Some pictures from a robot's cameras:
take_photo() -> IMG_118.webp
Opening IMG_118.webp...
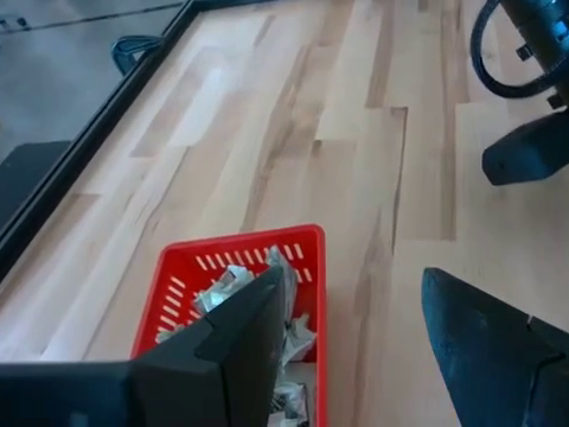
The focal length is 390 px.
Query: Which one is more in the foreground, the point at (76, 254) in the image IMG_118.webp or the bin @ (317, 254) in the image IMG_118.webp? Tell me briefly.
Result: Looks like the bin @ (317, 254) in the image IMG_118.webp.
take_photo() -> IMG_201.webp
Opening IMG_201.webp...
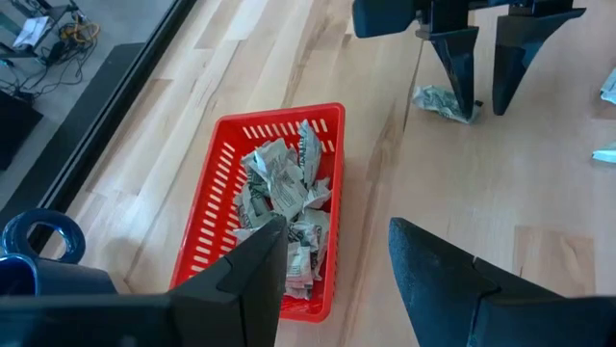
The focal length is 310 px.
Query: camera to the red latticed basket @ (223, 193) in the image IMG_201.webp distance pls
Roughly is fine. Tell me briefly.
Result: 10 in, roughly.
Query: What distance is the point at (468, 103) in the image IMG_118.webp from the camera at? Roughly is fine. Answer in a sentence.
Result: It's about 14 in away.
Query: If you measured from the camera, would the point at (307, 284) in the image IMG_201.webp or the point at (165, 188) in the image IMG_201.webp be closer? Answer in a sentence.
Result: The point at (307, 284) in the image IMG_201.webp is closer to the camera.
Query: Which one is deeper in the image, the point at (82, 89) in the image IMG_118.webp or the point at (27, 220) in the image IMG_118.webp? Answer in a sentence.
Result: The more distant is the point at (82, 89) in the image IMG_118.webp.
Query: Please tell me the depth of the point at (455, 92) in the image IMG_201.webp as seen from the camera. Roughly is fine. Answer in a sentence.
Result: The camera is 9 in from the point at (455, 92) in the image IMG_201.webp.
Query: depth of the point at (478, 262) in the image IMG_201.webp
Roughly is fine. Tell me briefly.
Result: Maybe 3 in.
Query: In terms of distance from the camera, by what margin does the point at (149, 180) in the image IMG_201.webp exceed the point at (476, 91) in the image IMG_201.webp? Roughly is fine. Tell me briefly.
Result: About 3 in.
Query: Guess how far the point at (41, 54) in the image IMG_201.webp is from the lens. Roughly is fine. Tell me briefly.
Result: Estimated at 97 in.
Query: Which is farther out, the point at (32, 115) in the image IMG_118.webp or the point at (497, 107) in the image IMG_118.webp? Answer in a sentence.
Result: It's the point at (32, 115) in the image IMG_118.webp.
